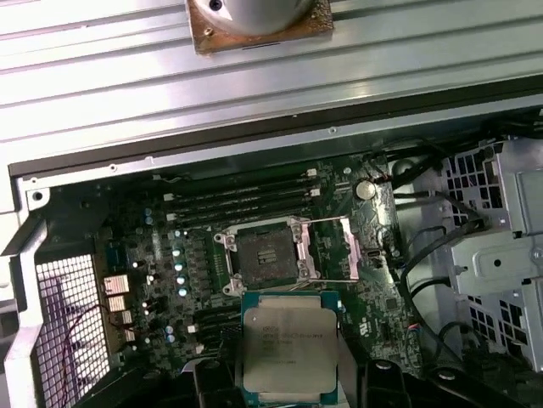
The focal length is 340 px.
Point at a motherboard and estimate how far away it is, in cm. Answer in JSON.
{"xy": [187, 242], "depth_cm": 35.4}
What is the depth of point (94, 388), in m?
0.283
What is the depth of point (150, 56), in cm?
38.2
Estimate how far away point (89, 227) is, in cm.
28.8
